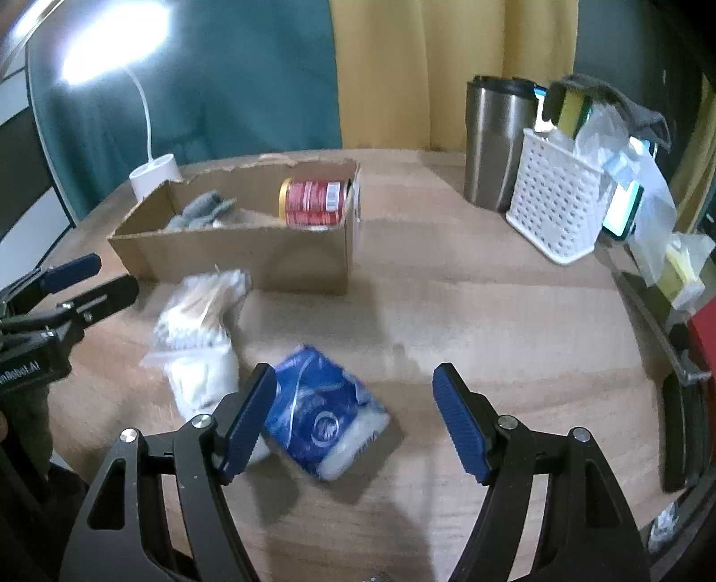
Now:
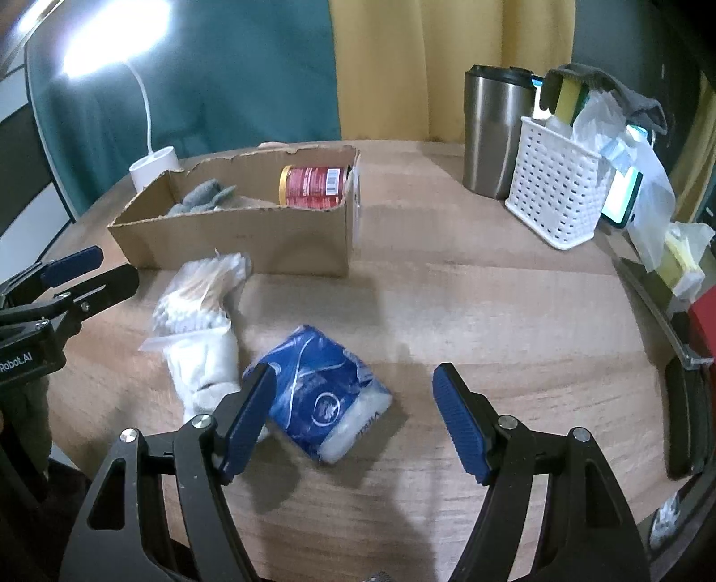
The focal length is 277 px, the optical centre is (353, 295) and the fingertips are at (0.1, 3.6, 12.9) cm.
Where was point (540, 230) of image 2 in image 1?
[540, 244]
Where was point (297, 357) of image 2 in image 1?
[297, 377]
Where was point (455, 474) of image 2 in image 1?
[451, 491]
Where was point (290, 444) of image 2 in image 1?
[291, 462]
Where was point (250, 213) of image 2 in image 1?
[250, 231]
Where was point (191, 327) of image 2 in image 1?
[192, 345]
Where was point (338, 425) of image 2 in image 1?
[337, 445]
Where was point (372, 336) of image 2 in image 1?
[371, 355]
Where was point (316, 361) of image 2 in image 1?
[316, 382]
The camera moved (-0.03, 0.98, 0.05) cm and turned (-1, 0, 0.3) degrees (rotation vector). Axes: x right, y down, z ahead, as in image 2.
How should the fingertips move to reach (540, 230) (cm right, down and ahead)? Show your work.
Match in image 1: (540, 244)
Lens distortion: too large to triangulate
Depth ~ 24.1 cm
Right of the camera ~ 20.0 cm
Down from the camera ~ -6.9 cm
From the fingertips = (right, down, depth) - fingertips = (20.0, -6.9, 24.1) - (0.1, 3.6, 12.9) = (19.9, -10.5, 11.2) cm
Between the fingers? no
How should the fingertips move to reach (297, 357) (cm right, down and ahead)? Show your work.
Match in image 1: (297, 377)
Lens distortion: too large to triangulate
Depth ~ 16.0 cm
Right of the camera ~ -3.4 cm
Down from the camera ~ 3.7 cm
From the fingertips = (right, down, depth) - fingertips = (-3.4, 3.7, 16.0) - (0.1, 3.6, 12.9) = (-3.5, 0.1, 3.1) cm
Between the fingers? no
